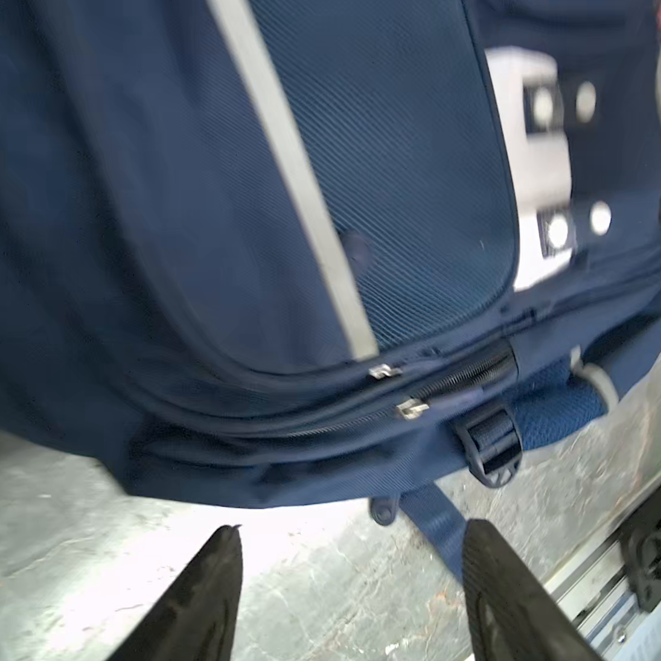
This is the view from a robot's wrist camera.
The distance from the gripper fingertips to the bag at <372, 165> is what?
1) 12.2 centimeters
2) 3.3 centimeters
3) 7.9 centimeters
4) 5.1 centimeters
1) 12.2 centimeters

